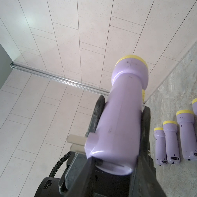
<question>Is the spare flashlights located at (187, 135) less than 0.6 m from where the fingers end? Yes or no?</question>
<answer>yes</answer>
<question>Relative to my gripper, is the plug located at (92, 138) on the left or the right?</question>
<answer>left</answer>
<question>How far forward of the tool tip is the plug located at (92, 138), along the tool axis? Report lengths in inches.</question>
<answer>0.4 in</answer>
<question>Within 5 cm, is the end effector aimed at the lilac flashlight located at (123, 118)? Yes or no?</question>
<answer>yes</answer>
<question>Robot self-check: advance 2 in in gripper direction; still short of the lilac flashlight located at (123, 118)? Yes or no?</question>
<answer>no</answer>
